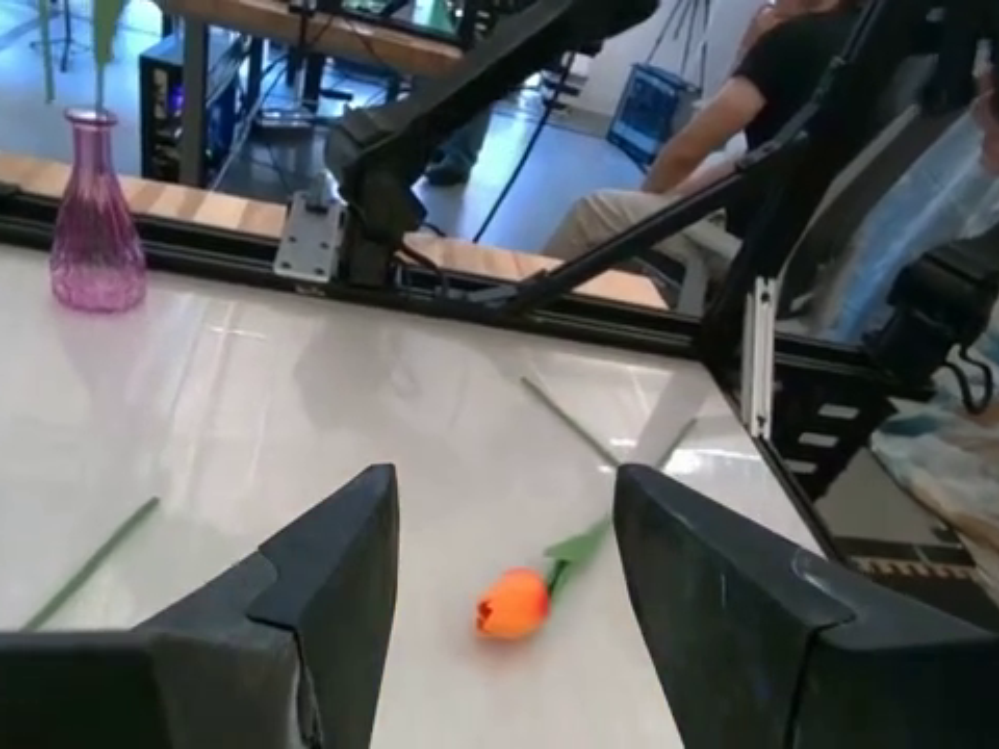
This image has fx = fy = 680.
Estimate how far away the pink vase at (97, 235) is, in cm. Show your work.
Actual span ≈ 14.9 cm
Opposite edges: (97, 111), (97, 313)
Span in the image = 313 − 111 = 202 px
Depth = focal length × actual span / span in the image = 680 × 14.9 / 202 = 50.2 cm
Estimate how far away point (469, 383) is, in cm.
57.1
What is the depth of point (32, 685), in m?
0.04
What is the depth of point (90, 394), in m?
0.45
